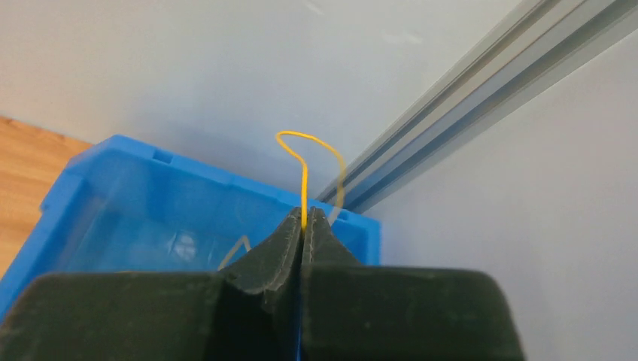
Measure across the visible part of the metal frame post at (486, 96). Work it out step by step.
True size ≈ 4.1 cm
Endpoints: (461, 59), (501, 118)
Size in pixels = √((501 - 461)² + (118 - 59)²) = 71 px
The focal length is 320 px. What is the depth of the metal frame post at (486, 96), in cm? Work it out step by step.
Depth = focal length × true size / size in pixels = 320 × 4.1 / 71 = 18.5 cm
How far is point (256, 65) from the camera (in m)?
0.207
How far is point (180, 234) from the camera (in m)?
0.298
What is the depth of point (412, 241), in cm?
22.3
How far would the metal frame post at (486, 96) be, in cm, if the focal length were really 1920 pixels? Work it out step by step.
Depth = focal length × true size / size in pixels = 1920 × 4.1 / 71 = 110.9 cm
